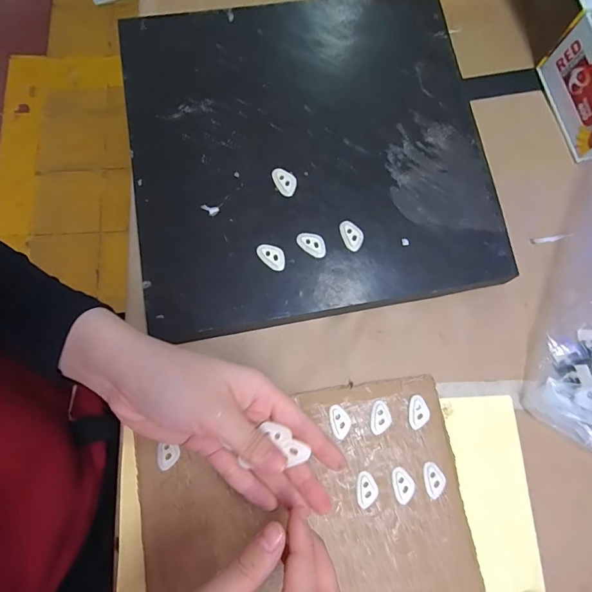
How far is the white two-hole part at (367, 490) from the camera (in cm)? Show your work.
Edge pixels: (365, 471), (365, 509)
Actual size ≈ 3.0 cm
Apparent size = 509 − 471 = 38 px
Focal length ≈ 390 px
Depth = focal length × actual size / apparent size = 390 × 3.0 / 38 = 30.8 cm
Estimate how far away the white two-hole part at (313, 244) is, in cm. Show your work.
Edge pixels: (297, 235), (326, 253)
Actual size ≈ 2.8 cm
Apparent size = √((326 − 297)² + (253 − 235)²) = 34 px
Depth = focal length × actual size / apparent size = 390 × 2.8 / 34 = 32.1 cm
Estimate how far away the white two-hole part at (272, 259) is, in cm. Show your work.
Edge pixels: (258, 246), (283, 269)
Actual size ≈ 2.8 cm
Apparent size = √((283 − 258)² + (269 − 246)²) = 34 px
Depth = focal length × actual size / apparent size = 390 × 2.8 / 34 = 32.1 cm
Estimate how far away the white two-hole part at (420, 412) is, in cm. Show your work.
Edge pixels: (417, 394), (417, 430)
Actual size ≈ 2.9 cm
Apparent size = 430 − 394 = 36 px
Depth = focal length × actual size / apparent size = 390 × 2.9 / 36 = 31.4 cm
